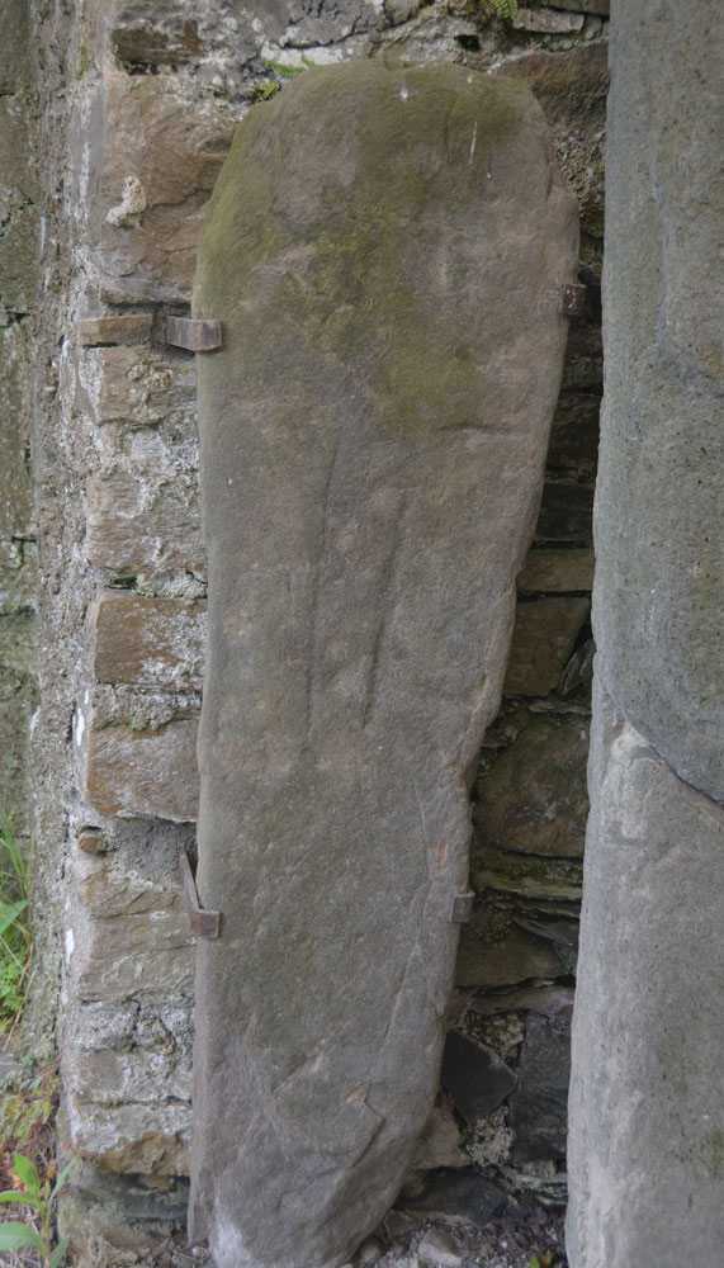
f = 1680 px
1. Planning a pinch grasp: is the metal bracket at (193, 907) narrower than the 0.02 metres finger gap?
no
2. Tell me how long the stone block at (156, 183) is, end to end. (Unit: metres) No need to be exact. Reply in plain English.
The span of the stone block at (156, 183) along its longest direction is 0.30 metres.
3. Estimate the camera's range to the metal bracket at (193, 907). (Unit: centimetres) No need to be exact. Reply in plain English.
The metal bracket at (193, 907) sits 227 centimetres from the camera.
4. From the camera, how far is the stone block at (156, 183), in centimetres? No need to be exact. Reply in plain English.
Seen from the camera, the stone block at (156, 183) lies at a depth of 225 centimetres.
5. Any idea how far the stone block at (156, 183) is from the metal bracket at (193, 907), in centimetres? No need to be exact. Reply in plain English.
As the crow flies, the stone block at (156, 183) to the metal bracket at (193, 907) is 97 centimetres.
